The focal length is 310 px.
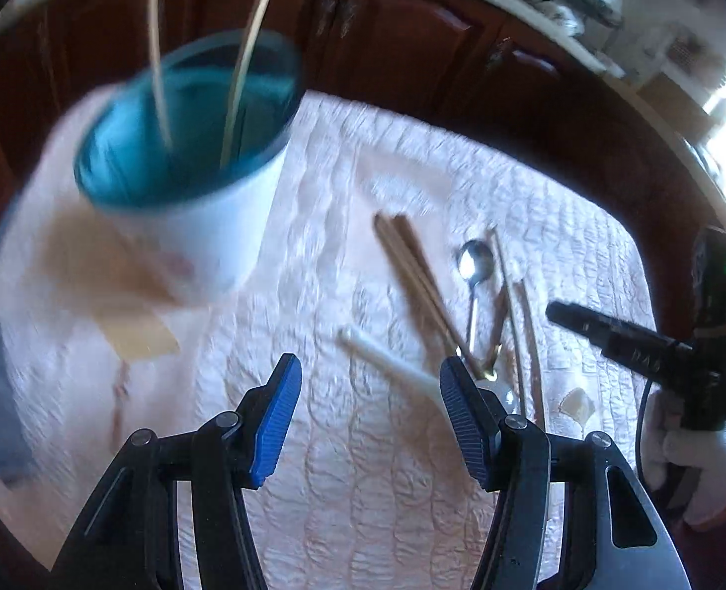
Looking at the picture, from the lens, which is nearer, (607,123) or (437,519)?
(437,519)

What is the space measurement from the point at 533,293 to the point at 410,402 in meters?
0.189

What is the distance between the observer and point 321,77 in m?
0.612

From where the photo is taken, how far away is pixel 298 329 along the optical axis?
0.202 meters

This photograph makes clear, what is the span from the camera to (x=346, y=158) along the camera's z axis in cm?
26.3

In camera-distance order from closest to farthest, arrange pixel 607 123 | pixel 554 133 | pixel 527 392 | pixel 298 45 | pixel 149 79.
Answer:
pixel 149 79 → pixel 527 392 → pixel 298 45 → pixel 607 123 → pixel 554 133

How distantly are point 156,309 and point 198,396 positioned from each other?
0.067m

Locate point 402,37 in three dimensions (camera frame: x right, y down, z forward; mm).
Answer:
(90, -605, 527)

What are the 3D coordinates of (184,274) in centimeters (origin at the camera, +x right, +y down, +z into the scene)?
(-9.8, -1.1, 14.7)

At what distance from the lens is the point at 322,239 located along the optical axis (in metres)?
0.241

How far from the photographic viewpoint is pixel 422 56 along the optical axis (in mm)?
575

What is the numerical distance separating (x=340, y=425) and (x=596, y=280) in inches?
14.82

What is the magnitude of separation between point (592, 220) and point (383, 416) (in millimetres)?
387

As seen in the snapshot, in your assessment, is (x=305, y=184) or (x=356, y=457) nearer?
(x=356, y=457)

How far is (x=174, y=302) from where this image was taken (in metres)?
0.183

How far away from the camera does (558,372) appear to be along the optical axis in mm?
248

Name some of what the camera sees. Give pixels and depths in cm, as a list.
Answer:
- white ceramic spoon (389, 363): 20.8 cm

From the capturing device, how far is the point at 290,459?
16.1 centimetres
